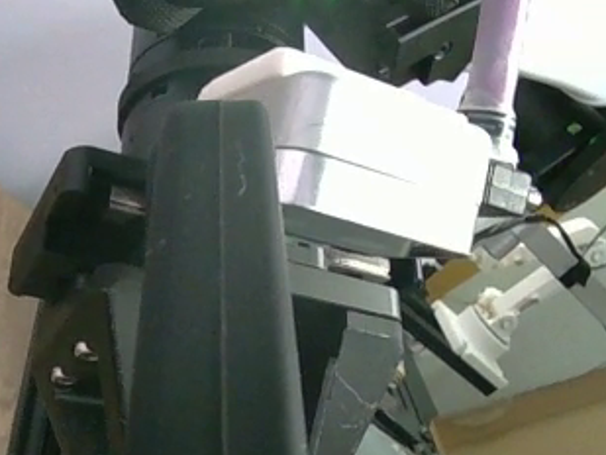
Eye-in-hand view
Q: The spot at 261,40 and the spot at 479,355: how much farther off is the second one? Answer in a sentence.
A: Compared with the spot at 261,40, the spot at 479,355 is farther from the lens by 1.28m.
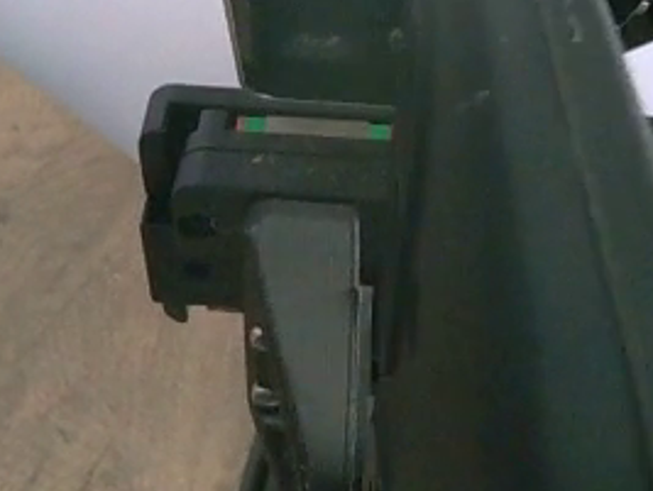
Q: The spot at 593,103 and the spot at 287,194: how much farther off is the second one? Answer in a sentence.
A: Compared with the spot at 593,103, the spot at 287,194 is farther from the lens by 0.11m.
